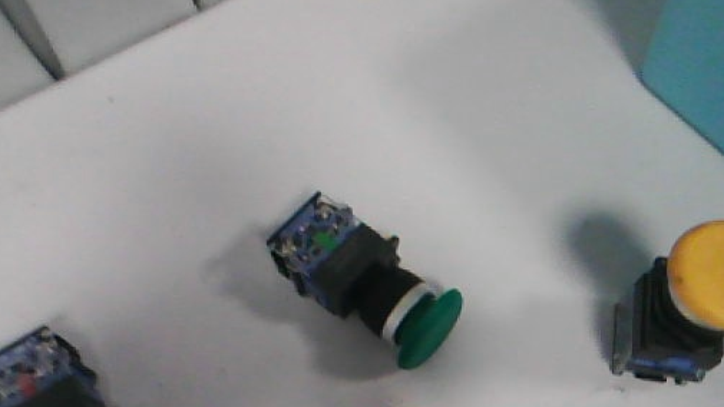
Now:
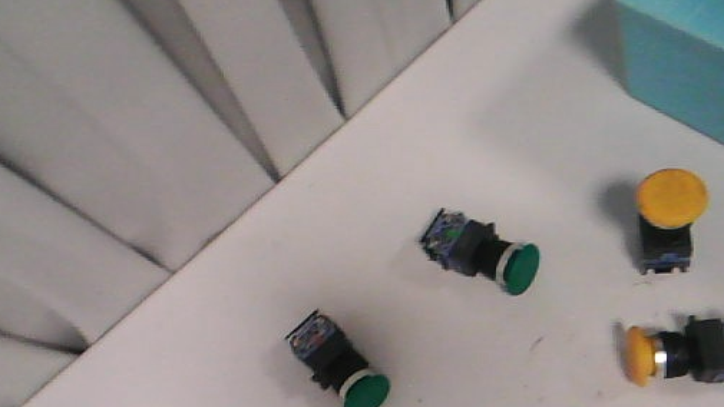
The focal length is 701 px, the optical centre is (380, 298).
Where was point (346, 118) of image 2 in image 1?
[199, 6]
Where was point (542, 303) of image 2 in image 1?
[448, 388]
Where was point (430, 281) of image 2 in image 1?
[271, 308]
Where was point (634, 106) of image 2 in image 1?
[643, 103]
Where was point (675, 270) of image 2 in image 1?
[670, 379]
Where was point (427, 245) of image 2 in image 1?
[278, 250]
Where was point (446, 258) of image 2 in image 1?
[305, 280]
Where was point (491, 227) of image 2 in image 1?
[392, 243]
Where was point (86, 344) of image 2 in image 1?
out of view
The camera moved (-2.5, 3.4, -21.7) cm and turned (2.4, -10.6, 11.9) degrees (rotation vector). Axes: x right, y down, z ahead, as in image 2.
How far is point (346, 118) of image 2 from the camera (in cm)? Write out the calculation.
Match in image 1: (199, 6)
Lens distortion: small
Corrected for the turn = (199, 6) rotated by (-2.4, 10.6, -11.9) degrees = (283, 78)
Disparity in x = 283 - 346 = -63 px
Pixels from centre = 283 - 380 = -97 px
Depth = (focal length * move right - pixels from centre * move ahead) / disparity = (701 * (-2.5) - (-97) * (-21.7)) / (-63) = (-1752.5 - 2104.9) / (-63) = -3857.4 / (-63) = 61.2 cm
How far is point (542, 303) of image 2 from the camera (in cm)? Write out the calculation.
Match in image 1: (448, 388)
Lens distortion: small
Corrected for the turn = (448, 388) rotated by (-2.4, 10.6, -11.9) degrees = (604, 391)
Disparity in y = 391 - 303 = 88 px
Pixels from centre = 391 - 298 = 93 px
Depth = (focal length * move down - pixels from centre * move ahead) / disparity = (701 * 3.4 - 93 * (-21.7)) / 88 = (2383.4 - (-2018.1)) / 88 = 4401.5 / 88 = 50.0 cm
